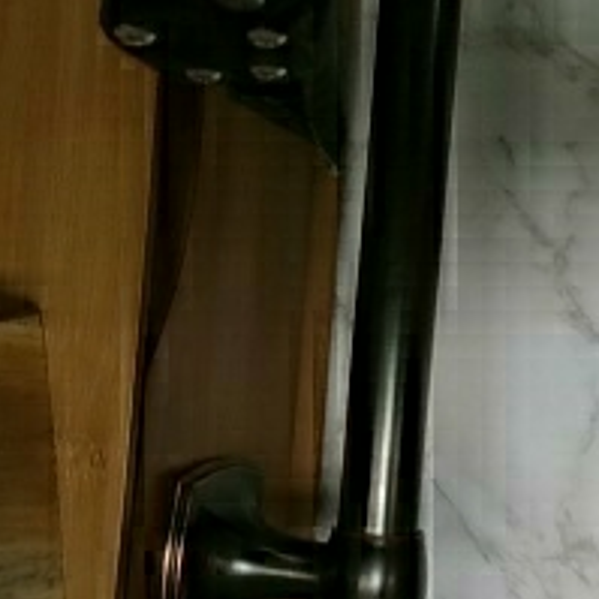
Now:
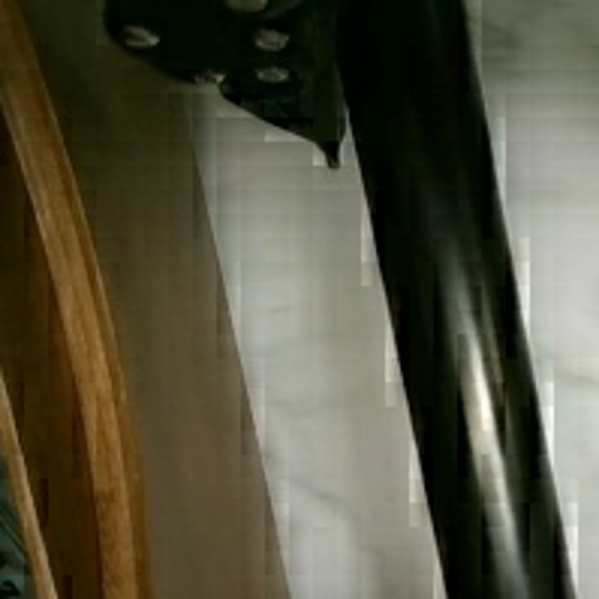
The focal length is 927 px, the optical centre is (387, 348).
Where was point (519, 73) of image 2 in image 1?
out of view
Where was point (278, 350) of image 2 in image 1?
hidden
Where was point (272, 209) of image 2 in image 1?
hidden
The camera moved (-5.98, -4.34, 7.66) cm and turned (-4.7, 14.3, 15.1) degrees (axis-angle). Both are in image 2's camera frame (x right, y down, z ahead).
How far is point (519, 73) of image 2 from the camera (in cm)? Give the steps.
Same point in image 1: out of view, so can't triangulate
Estimated depth ≈ 22.1 cm
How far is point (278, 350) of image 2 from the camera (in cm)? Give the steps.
Same point in image 1: hidden, so can't triangulate
Estimated depth ≈ 23.0 cm
